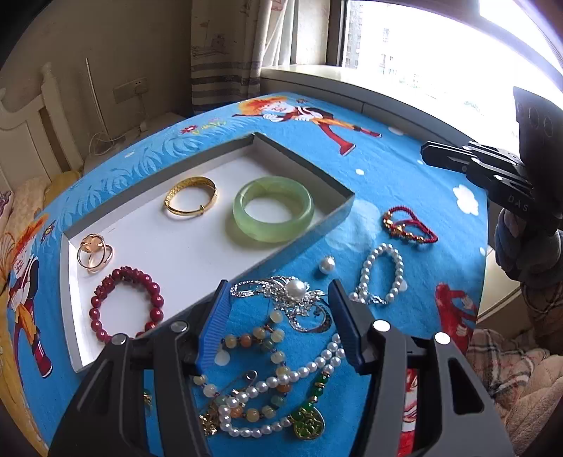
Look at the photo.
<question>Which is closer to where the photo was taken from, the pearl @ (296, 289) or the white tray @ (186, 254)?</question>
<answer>Out of the pearl @ (296, 289) and the white tray @ (186, 254), closest to the camera is the pearl.</answer>
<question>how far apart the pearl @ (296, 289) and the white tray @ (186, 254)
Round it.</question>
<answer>The vector from the pearl @ (296, 289) to the white tray @ (186, 254) has a length of 12 centimeters.</answer>
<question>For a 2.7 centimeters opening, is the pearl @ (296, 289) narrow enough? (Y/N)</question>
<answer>Y.</answer>
